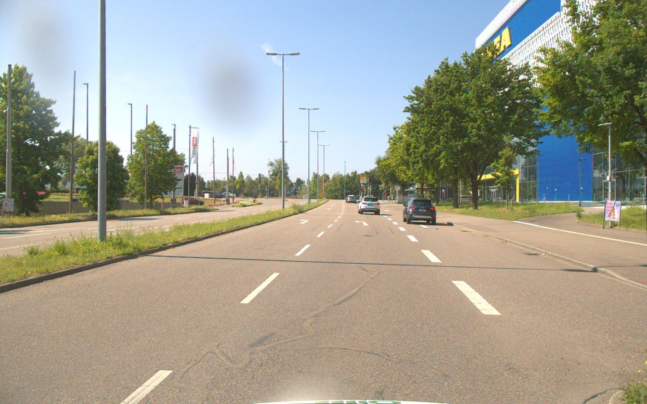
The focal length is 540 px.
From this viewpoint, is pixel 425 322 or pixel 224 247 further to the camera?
pixel 224 247

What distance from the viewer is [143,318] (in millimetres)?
6602

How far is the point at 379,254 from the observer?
14.5 meters

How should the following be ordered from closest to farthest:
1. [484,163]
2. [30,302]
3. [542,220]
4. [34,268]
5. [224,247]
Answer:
[30,302] → [34,268] → [224,247] → [542,220] → [484,163]

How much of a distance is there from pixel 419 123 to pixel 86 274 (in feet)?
150

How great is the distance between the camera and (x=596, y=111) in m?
28.1

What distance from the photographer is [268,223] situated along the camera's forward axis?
2830cm

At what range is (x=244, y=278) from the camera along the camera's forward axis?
32.8 feet

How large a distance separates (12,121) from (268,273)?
116ft

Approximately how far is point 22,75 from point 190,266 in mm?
35904

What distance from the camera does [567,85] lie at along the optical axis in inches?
1111

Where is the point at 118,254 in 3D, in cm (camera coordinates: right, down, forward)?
(-457, 115, 1181)

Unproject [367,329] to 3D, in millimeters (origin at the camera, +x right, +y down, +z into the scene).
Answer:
(458, 1476, 6438)

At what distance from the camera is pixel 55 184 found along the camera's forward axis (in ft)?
127

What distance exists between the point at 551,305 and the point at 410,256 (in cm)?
609

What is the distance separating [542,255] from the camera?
1533cm

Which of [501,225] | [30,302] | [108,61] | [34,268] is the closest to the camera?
[30,302]

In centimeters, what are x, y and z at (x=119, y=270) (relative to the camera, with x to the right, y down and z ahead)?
(-401, 131, 1041)

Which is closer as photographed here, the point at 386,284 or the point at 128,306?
the point at 128,306

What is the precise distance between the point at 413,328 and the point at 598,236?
1609cm

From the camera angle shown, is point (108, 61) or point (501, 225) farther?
point (501, 225)

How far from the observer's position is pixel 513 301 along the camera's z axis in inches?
326

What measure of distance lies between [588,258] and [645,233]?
30.2ft
